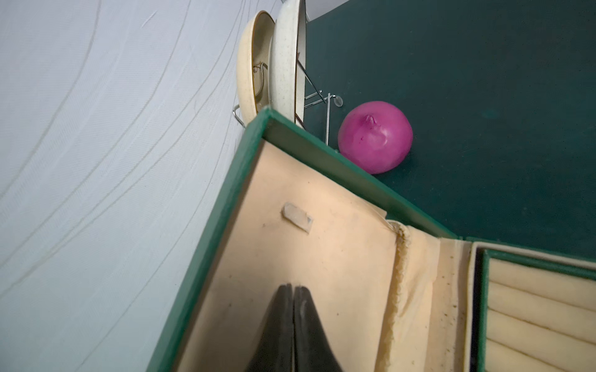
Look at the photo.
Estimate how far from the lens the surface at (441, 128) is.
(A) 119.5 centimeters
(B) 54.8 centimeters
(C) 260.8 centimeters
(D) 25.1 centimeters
(D) 25.1 centimeters
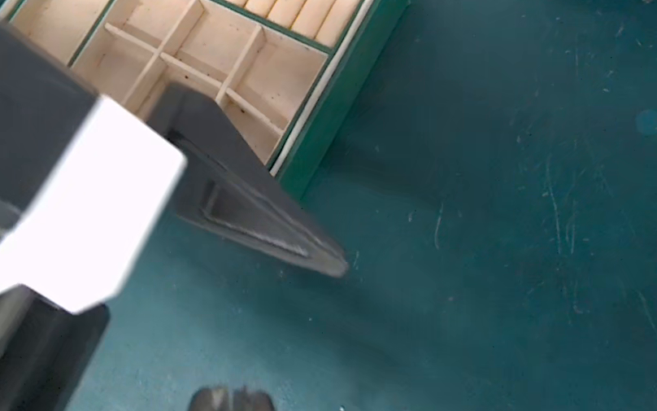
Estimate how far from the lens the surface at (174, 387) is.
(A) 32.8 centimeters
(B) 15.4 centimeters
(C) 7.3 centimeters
(A) 32.8 centimeters
